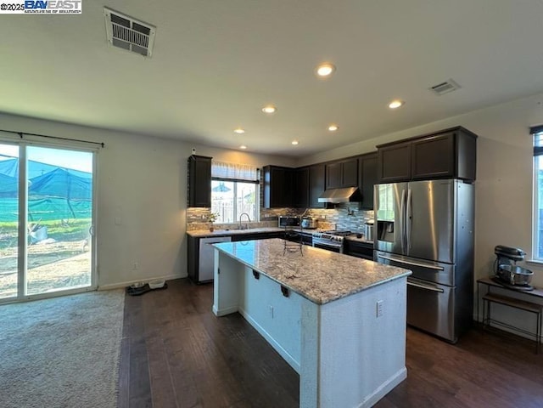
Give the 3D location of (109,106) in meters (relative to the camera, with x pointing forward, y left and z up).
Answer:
(3.04, 2.14, 1.28)

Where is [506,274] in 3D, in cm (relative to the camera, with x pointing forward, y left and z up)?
(265, -271, -81)

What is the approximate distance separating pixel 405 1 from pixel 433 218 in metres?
2.24

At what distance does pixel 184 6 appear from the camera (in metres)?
1.48

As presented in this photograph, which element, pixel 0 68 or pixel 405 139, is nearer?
pixel 0 68

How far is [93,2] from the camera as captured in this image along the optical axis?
1466mm

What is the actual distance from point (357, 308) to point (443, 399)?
1.09m

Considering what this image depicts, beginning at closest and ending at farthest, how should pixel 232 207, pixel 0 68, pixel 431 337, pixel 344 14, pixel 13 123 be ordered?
1. pixel 344 14
2. pixel 0 68
3. pixel 431 337
4. pixel 13 123
5. pixel 232 207

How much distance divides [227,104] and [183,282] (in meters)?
3.33

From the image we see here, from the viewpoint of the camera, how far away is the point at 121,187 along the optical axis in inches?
163

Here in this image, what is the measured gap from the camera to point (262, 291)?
8.80ft

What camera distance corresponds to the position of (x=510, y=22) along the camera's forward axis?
159 cm

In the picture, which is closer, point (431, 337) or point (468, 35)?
point (468, 35)

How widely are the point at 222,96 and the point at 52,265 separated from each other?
3.86 metres

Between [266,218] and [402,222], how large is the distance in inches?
132

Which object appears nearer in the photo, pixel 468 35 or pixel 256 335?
pixel 468 35

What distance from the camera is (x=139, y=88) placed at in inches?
99.9

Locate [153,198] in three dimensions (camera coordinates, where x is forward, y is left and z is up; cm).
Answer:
(441, 227, 11)

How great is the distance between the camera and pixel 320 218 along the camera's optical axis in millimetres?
5625

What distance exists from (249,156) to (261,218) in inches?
61.0

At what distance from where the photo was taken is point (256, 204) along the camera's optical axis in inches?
225

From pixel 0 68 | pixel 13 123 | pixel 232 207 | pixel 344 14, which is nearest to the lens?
pixel 344 14

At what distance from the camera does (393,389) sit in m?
1.90
